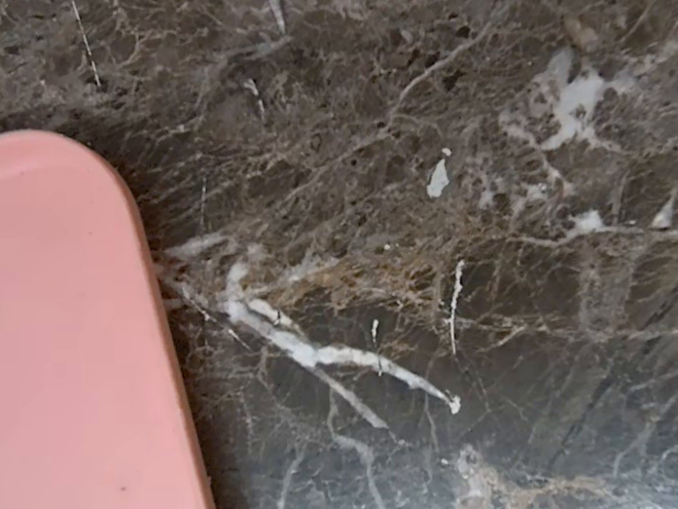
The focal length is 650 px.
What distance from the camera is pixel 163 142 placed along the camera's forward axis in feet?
0.740

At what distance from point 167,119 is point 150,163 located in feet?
0.049

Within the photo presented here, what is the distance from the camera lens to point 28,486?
235 mm

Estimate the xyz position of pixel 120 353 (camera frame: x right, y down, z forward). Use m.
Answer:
(-0.069, 0.031, 0.226)

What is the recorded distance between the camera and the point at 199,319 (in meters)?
0.224

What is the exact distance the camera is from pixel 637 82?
19.0cm

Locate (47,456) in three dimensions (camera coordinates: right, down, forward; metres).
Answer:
(-0.095, 0.063, 0.233)

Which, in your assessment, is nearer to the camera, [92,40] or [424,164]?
[424,164]

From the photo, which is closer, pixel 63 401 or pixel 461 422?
pixel 461 422

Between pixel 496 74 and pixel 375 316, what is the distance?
0.081 m

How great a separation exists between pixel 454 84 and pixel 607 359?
9.3 cm

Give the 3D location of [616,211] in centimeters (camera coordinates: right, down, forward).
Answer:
(8.6, -1.2, 19.2)

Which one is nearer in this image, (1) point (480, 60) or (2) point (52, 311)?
(1) point (480, 60)

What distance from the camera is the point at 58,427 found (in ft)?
0.760

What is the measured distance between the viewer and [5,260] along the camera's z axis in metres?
0.235

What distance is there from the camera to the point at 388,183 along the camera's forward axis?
20.8 centimetres

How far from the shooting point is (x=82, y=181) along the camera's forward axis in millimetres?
227

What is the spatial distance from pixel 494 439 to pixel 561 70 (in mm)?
110

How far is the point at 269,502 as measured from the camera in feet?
0.719

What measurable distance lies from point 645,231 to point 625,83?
4.3cm

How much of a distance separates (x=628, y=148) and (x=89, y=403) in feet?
0.622
